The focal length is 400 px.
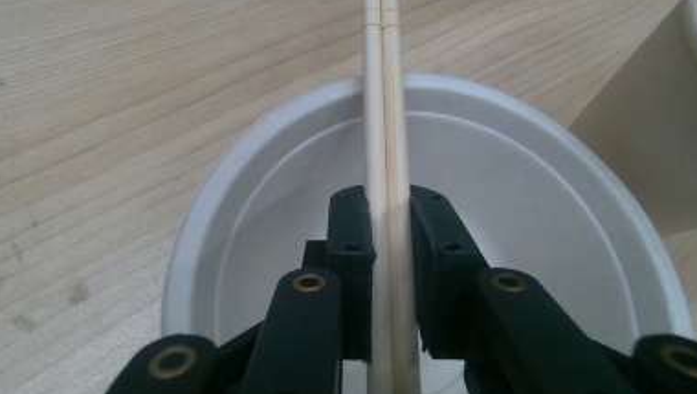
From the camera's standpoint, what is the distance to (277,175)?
0.383 feet

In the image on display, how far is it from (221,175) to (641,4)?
0.259 metres

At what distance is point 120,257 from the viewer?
0.136 meters

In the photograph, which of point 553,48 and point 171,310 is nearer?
point 171,310

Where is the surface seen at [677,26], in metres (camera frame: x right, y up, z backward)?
(0.084, 0.043, -0.101)

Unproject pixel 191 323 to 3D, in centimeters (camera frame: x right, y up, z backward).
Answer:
(-3.1, -2.5, -7.7)

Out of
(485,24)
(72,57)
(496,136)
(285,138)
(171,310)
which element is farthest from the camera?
(485,24)

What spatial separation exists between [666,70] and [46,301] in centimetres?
19.4

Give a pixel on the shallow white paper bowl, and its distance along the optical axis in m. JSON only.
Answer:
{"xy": [523, 189], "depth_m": 0.140}

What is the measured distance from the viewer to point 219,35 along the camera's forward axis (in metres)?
0.178

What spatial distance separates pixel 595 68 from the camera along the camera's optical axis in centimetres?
20.4

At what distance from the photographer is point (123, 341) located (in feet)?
0.415

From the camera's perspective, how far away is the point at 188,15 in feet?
0.589

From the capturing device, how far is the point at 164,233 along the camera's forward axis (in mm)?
141

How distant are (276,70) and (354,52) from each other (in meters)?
0.038

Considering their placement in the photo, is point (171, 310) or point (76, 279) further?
point (76, 279)

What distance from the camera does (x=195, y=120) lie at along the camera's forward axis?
160mm

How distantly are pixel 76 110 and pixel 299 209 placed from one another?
0.101 meters
